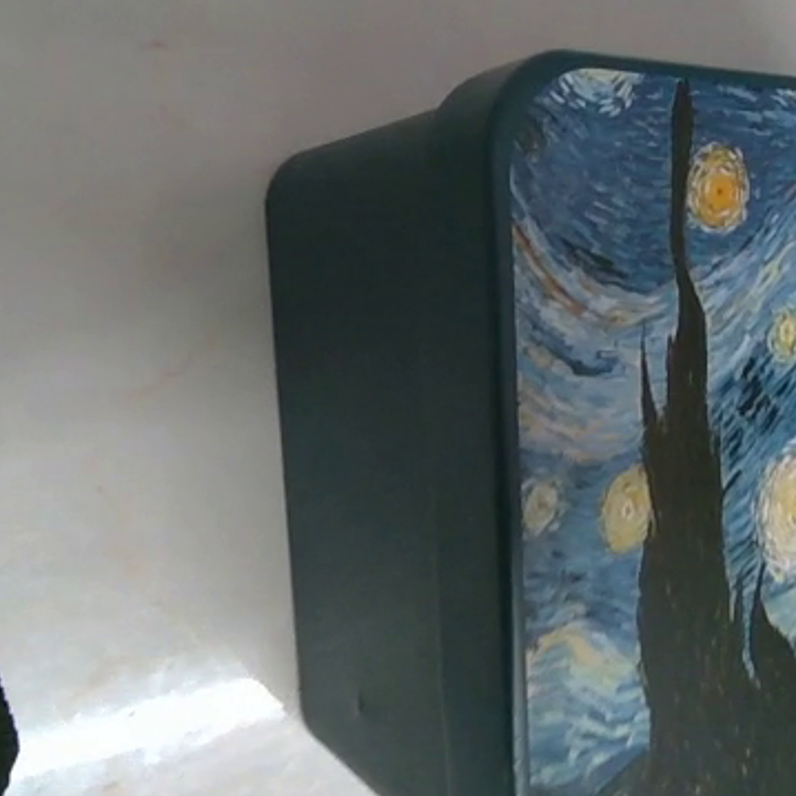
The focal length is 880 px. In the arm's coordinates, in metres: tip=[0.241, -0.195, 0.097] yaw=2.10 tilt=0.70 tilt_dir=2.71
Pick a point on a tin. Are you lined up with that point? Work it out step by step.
Tin: pixel (686, 497)
Where the gripper would land if lowered straight down: (178, 549)
Error right in the picture: about 0.049 m
Error up in the picture: about 0.017 m
Picture right, in the arm's axes = (cos(yaw), sin(yaw)) = (cos(2.10), sin(2.10)) = (-0.505, 0.863)
Picture up, in the arm's axes = (-sin(yaw), cos(yaw)) = (-0.863, -0.505)
Move = error right * picture right + error up * picture up = 0.049 * (-0.505, 0.863) + 0.017 * (-0.863, -0.505) = (-0.039, 0.034) m
New position = tip + move = (0.241, -0.195) + (-0.039, 0.034) = (0.202, -0.161) m
Length of the move = sqrt((-0.039)^2 + 0.034^2) = 0.052 m
Lined up (within 0.02 m)? 0.052 >= 0.02, so no
